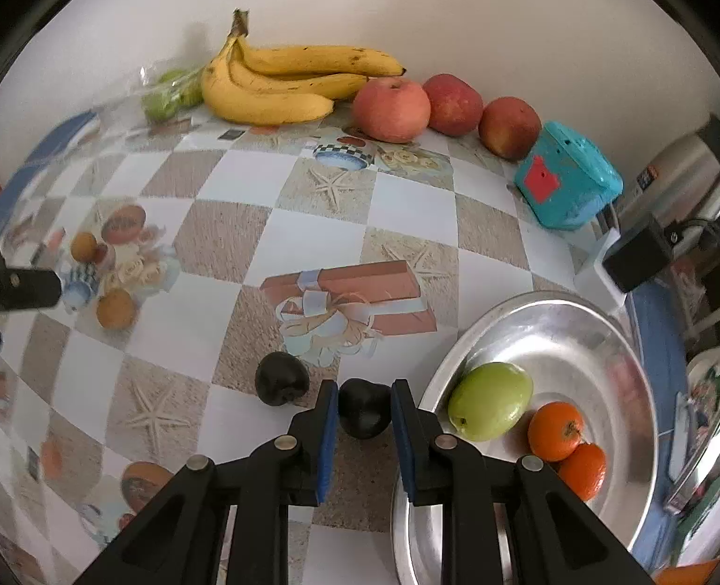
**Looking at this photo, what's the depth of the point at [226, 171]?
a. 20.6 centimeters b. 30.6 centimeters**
a

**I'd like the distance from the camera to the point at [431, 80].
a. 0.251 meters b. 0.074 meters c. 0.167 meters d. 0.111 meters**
a

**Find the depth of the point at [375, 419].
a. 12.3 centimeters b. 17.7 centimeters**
a

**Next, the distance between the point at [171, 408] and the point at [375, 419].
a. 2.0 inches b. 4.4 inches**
b

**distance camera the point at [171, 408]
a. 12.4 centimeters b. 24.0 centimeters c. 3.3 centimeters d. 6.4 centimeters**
a

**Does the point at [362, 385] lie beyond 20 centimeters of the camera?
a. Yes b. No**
b

